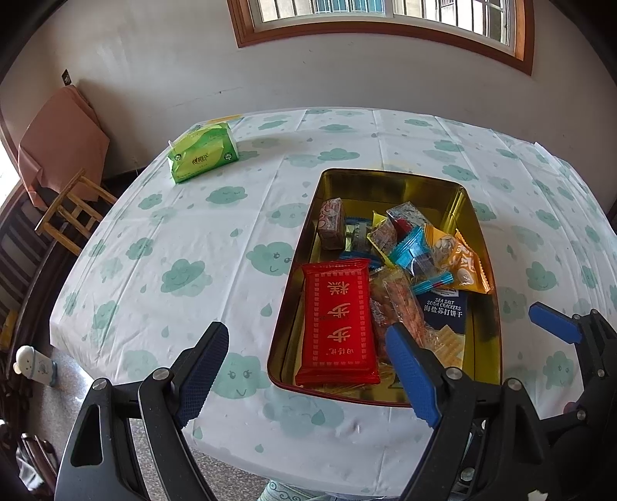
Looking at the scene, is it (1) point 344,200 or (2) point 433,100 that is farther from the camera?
(2) point 433,100

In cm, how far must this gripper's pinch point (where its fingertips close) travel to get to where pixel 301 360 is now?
5.3

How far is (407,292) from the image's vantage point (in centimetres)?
18.8

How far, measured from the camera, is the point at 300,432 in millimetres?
159

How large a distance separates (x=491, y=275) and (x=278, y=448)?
0.232 metres

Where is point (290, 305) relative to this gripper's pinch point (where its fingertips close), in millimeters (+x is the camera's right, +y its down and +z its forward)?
(-13, -1, 56)

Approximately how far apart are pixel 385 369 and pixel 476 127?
64.8 centimetres

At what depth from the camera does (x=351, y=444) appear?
14.8 cm

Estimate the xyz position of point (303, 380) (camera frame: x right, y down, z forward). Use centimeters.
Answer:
(-0.3, 8.9, 16.2)

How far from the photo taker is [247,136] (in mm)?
472

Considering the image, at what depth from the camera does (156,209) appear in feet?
1.184

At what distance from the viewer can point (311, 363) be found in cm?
16.2

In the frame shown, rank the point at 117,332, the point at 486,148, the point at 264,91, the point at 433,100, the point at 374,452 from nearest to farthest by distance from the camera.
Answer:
1. the point at 374,452
2. the point at 117,332
3. the point at 486,148
4. the point at 433,100
5. the point at 264,91

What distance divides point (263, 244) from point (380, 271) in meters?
0.138

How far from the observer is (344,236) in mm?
248

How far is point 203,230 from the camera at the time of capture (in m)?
0.307

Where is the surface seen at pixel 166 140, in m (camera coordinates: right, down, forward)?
(-1.039, -0.899, 1.370)

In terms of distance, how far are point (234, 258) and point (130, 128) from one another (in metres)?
1.988

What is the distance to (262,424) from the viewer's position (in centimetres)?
16.5

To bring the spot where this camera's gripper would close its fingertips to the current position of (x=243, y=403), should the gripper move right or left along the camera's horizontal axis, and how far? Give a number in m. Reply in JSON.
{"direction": "left", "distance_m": 0.055}

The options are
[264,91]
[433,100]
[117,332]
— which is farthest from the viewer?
[264,91]

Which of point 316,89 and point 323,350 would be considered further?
point 316,89

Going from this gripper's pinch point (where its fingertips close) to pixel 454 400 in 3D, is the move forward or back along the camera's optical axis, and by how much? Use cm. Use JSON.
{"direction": "back", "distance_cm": 7.4}

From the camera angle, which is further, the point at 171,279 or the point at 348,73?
the point at 348,73

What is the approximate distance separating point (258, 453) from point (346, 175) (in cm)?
30.1

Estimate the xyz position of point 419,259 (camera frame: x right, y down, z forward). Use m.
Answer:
(0.095, -0.002, 0.185)

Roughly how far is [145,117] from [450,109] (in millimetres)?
1969
